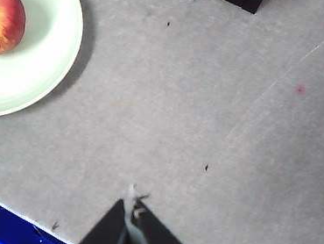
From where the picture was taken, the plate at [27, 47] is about 41.7 cm away.
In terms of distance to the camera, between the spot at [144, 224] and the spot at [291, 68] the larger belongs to the spot at [291, 68].
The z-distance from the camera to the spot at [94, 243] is 9.4 cm.
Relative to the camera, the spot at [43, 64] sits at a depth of 41.1 cm.
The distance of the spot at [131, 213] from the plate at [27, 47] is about 34.7 cm.
